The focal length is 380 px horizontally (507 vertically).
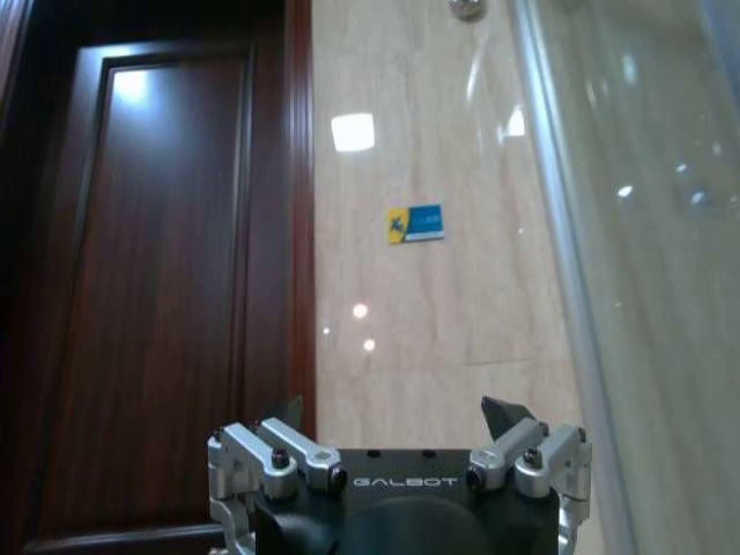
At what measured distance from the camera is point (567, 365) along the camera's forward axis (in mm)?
720

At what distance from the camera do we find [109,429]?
758 mm

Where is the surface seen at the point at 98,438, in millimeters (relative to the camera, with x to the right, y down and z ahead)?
(-553, 243, 753)

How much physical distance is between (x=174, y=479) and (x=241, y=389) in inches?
7.06

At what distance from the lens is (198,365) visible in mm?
790

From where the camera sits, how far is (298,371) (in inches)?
28.49

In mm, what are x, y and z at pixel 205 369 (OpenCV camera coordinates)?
(-352, 142, 788)

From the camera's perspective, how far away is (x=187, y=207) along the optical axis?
870 millimetres

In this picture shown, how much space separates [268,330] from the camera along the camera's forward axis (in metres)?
0.806

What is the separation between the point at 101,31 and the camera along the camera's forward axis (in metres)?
0.986

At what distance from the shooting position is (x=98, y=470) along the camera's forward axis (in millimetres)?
739

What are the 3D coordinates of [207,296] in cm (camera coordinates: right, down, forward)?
(-36.2, 2.9, 82.3)

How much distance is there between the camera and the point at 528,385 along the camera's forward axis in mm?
717
